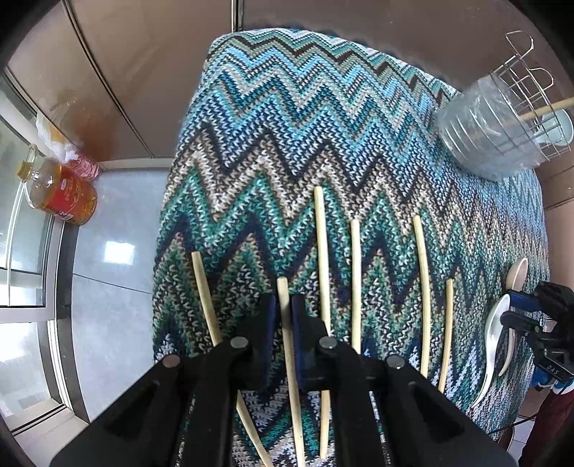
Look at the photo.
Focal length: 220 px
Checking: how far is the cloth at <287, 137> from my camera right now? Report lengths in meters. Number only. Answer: 0.133
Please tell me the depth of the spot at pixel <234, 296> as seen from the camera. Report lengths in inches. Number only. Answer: 4.6
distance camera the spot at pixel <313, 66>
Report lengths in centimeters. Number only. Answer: 15.4
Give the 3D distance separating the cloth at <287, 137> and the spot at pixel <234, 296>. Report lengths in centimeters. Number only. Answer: 10.4
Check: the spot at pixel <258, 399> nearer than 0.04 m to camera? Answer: No
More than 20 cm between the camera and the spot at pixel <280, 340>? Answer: No
